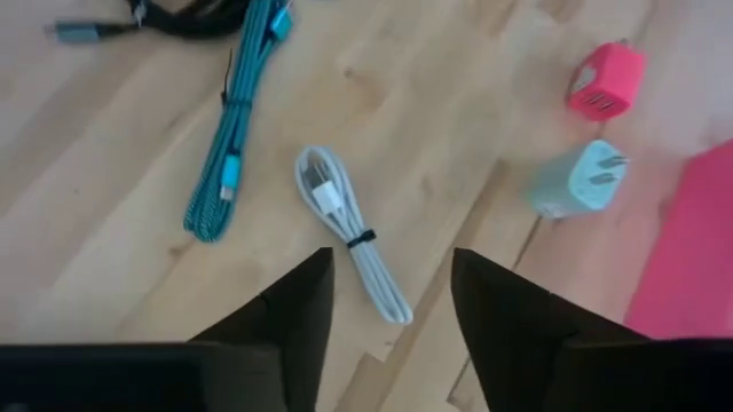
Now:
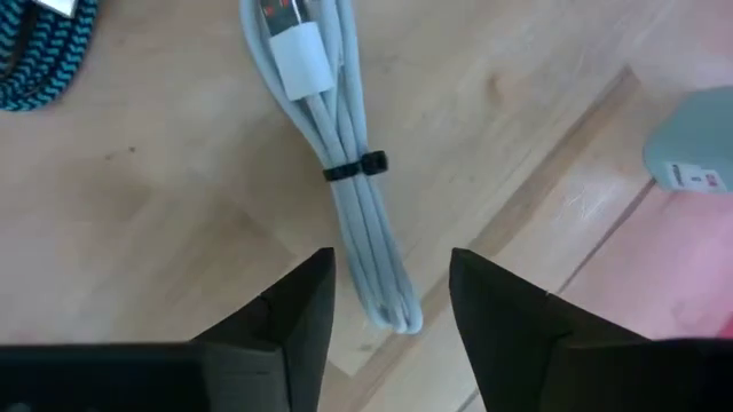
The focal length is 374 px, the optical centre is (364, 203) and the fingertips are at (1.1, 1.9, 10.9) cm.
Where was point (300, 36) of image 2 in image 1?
[325, 188]
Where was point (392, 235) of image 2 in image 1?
[385, 269]
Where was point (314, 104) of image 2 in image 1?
[335, 214]
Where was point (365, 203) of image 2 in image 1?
[368, 255]
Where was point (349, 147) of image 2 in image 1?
[355, 230]
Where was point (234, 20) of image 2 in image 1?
[293, 184]
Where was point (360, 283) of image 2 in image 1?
[376, 300]
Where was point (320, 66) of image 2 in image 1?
[335, 198]
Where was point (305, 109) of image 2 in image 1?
[331, 217]
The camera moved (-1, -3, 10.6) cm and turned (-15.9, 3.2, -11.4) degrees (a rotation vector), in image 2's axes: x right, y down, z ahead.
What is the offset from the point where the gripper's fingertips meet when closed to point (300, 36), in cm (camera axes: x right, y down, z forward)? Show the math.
Same point in image 1: (325, 188)
Lens distortion: small, but there's too little parallax to triangulate reliably
Depth ≈ 9.1 cm
Right of the camera = (x − centre x) × depth / focal length = (300 − 364) × 9.1 / 374 = -1.6 cm
Down from the camera = (y − centre y) × depth / focal length = (36 − 203) × 9.1 / 374 = -4.1 cm
Offset = (right, down, depth) − fingertips = (-1.6, -4.1, 9.1) − (1.1, 1.9, 10.9) = (-2.7, -6.0, -1.8) cm
Between the fingers? no
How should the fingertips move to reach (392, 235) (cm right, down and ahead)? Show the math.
Same point in image 1: (385, 269)
Lens distortion: small
Without the rotation = (385, 269) rotated by (15.9, -3.2, 11.4) degrees = (361, 166)
Shift in y = 166 − 235 = -69 px
Pixels from centre = 166 − 203 = -37 px
Depth = (focal length × move down − pixels from centre × move ahead) / shift = (374 × (-3) − (-37) × 10.6) / (-69) = (-1122 − (-392.2)) / (-69) = -729.8 / (-69) = 10.6 cm
Right of the camera = (x − centre x) × depth / focal length = (392 − 364) × 10.6 / 374 = 0.8 cm
Down from the camera = (y − centre y) × depth / focal length = (235 − 203) × 10.6 / 374 = 0.9 cm
Offset = (right, down, depth) − fingertips = (0.8, 0.9, 10.6) − (1.1, 1.9, 10.9) = (-0.3, -1.0, -0.3) cm
Between the fingers? yes
